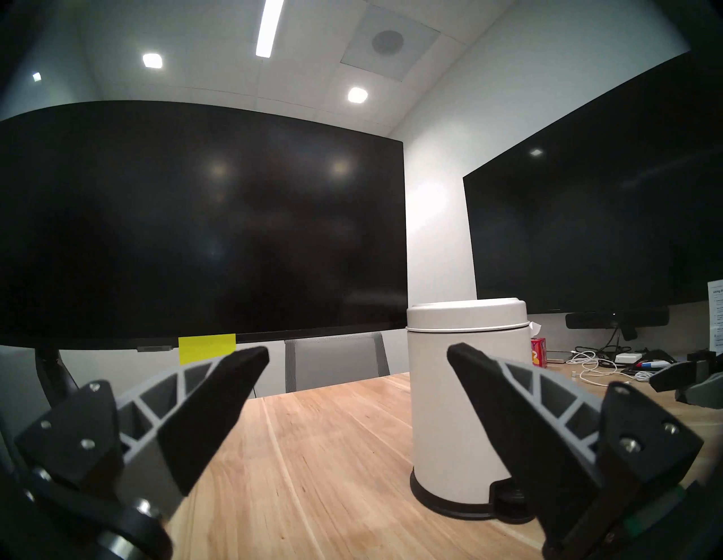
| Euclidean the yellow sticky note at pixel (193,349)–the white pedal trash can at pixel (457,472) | 0.378 m |
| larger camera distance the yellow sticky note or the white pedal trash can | the yellow sticky note |
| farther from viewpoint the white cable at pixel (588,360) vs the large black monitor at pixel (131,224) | the white cable |
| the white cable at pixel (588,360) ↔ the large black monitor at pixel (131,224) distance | 1.481 m |
